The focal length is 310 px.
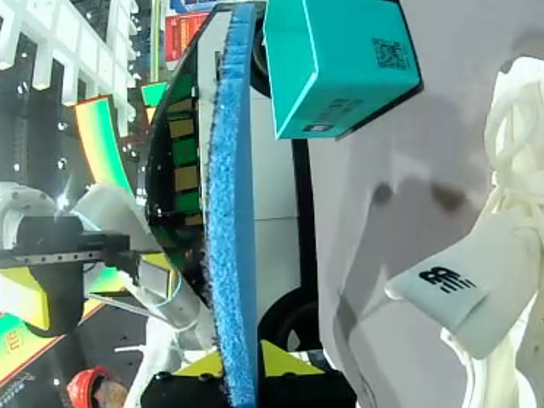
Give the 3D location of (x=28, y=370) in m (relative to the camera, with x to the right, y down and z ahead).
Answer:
(-4.250, 2.851, 3.586)

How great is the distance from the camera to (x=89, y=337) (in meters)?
5.216

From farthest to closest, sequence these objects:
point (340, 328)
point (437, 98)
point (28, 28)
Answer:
point (28, 28)
point (340, 328)
point (437, 98)

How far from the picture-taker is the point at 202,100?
2594 millimetres

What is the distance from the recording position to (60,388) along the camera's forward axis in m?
4.217

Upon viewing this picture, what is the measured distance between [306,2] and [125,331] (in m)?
6.522

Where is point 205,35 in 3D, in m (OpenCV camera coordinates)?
(-0.592, -1.604, 2.582)

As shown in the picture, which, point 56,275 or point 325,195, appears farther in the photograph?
point 325,195

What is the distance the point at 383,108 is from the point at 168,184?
98.01 inches

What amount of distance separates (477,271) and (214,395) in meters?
0.113

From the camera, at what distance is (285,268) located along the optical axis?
8.665ft

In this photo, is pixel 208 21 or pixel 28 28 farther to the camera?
pixel 28 28

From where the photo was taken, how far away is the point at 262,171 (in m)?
2.633

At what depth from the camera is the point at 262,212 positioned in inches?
103.32

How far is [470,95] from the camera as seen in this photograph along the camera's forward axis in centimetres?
25.7

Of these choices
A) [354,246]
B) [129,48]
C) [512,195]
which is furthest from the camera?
[129,48]

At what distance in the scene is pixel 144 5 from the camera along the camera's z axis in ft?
18.837

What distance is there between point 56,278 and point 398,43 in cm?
44.8

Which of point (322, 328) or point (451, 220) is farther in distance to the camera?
point (322, 328)

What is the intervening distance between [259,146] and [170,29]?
4.818 m

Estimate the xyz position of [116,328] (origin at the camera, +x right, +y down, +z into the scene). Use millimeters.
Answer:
(-3146, 2488, 5358)

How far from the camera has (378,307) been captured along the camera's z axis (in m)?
0.522

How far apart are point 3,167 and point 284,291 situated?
4966mm
